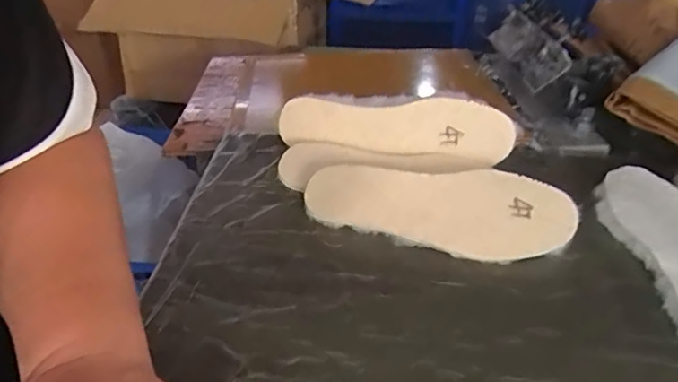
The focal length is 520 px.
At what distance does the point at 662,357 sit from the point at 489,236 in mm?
165

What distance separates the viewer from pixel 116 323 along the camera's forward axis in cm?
27.0

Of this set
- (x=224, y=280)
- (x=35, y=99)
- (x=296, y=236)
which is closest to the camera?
(x=35, y=99)

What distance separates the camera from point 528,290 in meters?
0.464

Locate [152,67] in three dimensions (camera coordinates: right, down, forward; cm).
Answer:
(-44.1, -29.1, 122.5)

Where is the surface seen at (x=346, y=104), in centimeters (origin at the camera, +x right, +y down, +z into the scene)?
(0.9, -9.7, 58.1)

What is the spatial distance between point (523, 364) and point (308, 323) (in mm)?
169

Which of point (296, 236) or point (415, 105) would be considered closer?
point (296, 236)

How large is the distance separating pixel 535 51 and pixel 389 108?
33.4 centimetres

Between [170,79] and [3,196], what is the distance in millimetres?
965

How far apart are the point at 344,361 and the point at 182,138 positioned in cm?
42.5

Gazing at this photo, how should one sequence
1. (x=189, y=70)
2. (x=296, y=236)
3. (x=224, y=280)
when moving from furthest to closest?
(x=189, y=70) → (x=296, y=236) → (x=224, y=280)

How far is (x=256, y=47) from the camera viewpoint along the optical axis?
105.5cm

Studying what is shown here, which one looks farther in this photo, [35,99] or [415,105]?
[415,105]

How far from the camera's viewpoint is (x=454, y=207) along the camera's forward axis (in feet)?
1.651

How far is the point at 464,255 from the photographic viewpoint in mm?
488

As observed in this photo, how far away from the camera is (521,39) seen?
0.781 metres

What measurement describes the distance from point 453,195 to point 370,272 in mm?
114

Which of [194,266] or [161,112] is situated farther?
[161,112]

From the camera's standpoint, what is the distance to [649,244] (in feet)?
1.610

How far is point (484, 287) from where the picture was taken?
1.530ft

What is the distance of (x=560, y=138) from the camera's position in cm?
70.3

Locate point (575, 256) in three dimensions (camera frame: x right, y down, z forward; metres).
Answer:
(0.226, 0.063, 0.498)
